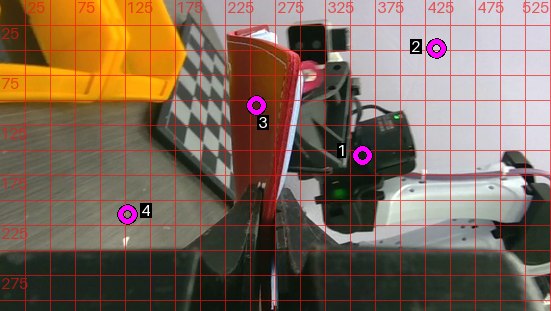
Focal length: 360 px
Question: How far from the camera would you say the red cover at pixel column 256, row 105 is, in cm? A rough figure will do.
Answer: Approximately 13 centimetres

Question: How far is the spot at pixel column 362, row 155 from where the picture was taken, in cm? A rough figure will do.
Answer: Approximately 39 centimetres

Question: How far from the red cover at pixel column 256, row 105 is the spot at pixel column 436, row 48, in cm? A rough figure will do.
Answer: Approximately 72 centimetres

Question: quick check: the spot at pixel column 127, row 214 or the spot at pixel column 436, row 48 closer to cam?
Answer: The spot at pixel column 127, row 214

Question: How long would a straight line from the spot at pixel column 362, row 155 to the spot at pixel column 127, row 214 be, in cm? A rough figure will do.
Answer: Approximately 25 centimetres

